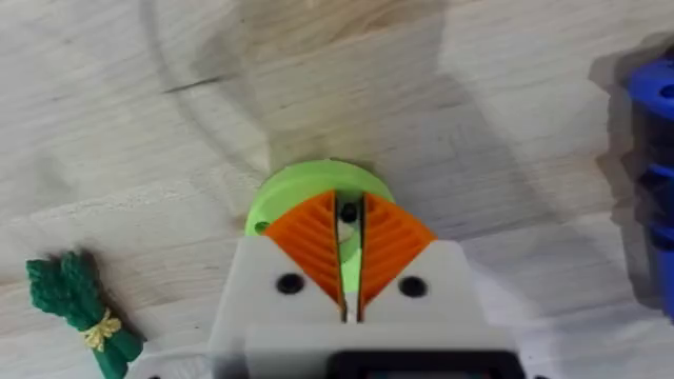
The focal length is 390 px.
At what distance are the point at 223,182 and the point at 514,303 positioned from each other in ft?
0.709

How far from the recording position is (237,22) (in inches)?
6.98

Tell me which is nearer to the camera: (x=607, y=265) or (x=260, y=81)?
(x=260, y=81)

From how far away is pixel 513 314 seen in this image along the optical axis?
0.920 feet

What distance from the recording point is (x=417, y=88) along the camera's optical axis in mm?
194

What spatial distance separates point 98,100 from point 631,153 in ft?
0.937

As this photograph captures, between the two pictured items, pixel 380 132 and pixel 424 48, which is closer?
pixel 424 48

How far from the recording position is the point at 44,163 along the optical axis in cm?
21.4

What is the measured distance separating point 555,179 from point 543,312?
11.4cm

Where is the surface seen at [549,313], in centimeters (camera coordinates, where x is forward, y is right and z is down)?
(28.0, 15.1, 9.4)

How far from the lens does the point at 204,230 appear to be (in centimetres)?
23.8

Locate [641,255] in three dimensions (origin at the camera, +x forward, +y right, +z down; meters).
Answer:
(0.252, 0.196, 0.047)

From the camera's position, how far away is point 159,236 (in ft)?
0.790

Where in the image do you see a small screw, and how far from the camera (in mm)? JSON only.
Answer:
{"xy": [348, 215], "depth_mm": 215}

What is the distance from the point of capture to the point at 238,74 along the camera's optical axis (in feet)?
0.622

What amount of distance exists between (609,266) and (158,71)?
29.8 centimetres

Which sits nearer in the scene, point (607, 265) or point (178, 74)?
point (178, 74)

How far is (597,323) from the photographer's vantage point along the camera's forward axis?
11.28 inches
